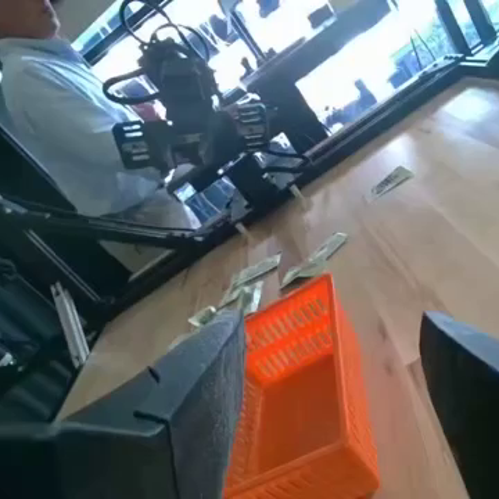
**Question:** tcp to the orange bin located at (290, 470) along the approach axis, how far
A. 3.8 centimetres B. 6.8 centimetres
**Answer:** B.

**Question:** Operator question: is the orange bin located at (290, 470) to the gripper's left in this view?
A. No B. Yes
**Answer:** B.

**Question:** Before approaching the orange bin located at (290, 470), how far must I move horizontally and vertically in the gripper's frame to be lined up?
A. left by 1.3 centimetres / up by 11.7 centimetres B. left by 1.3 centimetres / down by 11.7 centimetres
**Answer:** B.

